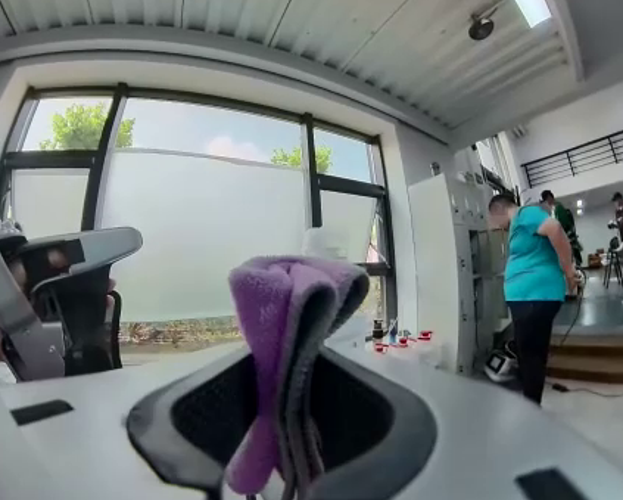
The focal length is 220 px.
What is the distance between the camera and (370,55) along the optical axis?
154.7 cm

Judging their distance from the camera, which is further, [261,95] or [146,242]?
[261,95]

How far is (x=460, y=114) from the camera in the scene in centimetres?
232.5

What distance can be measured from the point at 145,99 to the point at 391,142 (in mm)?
2459

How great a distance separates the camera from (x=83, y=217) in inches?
40.40

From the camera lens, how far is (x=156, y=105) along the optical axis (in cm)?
136.2

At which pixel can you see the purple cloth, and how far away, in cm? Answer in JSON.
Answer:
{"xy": [284, 337], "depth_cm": 8.9}

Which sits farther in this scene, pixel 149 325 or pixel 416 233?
pixel 416 233

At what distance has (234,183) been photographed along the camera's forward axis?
164.7cm

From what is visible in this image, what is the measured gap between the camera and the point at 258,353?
3.67 inches

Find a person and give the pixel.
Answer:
(530, 285)

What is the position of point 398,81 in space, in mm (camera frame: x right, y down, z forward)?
(933, -1676, 1869)

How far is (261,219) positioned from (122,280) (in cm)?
113.7

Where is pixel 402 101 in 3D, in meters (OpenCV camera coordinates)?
(1.084, -1.662, 2.169)

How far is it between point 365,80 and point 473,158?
2.62m

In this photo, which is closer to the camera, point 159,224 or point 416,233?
point 159,224

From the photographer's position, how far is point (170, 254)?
4.531 ft

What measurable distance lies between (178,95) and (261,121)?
774 mm

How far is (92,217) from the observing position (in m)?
1.06
